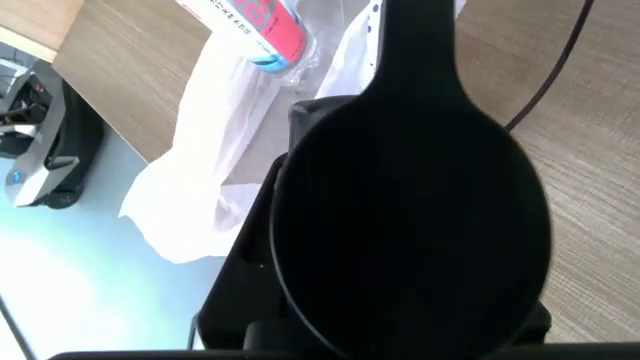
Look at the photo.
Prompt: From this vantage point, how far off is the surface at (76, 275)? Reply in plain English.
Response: Along the camera's viewing axis, the surface at (76, 275) is 149.5 cm out.

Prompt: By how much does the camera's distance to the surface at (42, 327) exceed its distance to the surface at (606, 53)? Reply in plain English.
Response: The surface at (42, 327) is more remote from the camera than the surface at (606, 53) by 133.1 cm.

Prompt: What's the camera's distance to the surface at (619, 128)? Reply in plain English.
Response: In this image, the depth of the surface at (619, 128) is roughly 22.1 cm.

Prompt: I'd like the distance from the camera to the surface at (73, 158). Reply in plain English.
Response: Along the camera's viewing axis, the surface at (73, 158) is 140.9 cm out.

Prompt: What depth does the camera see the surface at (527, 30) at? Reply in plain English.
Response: The depth of the surface at (527, 30) is 25.5 cm.

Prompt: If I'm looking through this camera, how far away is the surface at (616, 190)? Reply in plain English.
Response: From the lens, the surface at (616, 190) is about 21.7 cm away.

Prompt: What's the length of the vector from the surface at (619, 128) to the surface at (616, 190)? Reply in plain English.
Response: The Euclidean distance from the surface at (619, 128) to the surface at (616, 190) measures 4.2 cm.

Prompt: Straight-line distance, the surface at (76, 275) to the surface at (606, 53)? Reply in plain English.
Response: The distance separating the surface at (76, 275) and the surface at (606, 53) is roughly 190.4 cm.

